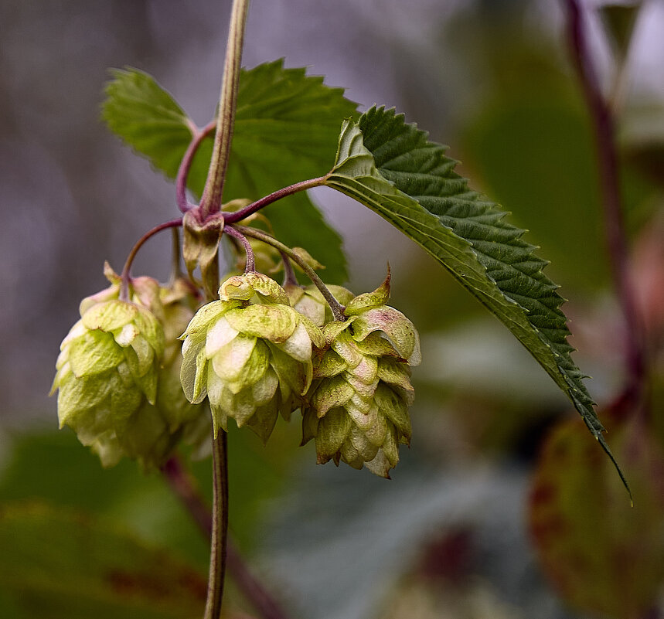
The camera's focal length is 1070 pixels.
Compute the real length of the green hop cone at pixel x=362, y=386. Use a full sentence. The longest visible dimension of the green hop cone at pixel x=362, y=386 is 32 millimeters.
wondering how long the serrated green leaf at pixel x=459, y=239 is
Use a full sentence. The span of the serrated green leaf at pixel x=459, y=239 along its longest direction is 77 millimeters.
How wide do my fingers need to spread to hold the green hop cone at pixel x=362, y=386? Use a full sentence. The physical width of the green hop cone at pixel x=362, y=386 comes out to 17 millimeters.
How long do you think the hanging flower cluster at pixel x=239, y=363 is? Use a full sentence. The overall length of the hanging flower cluster at pixel x=239, y=363 works out to 61 millimeters.
